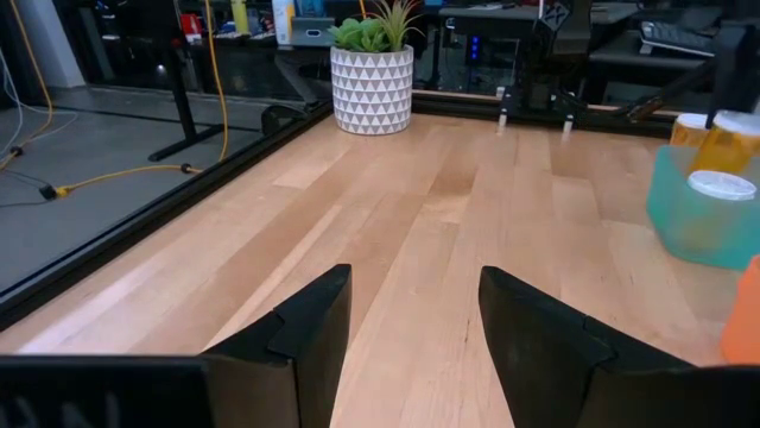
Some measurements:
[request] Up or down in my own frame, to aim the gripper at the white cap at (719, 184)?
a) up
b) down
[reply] b
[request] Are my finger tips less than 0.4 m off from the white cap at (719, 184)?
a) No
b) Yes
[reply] b
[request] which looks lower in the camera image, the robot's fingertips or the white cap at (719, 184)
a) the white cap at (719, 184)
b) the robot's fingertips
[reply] b
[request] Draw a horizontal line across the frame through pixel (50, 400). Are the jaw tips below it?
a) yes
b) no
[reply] b
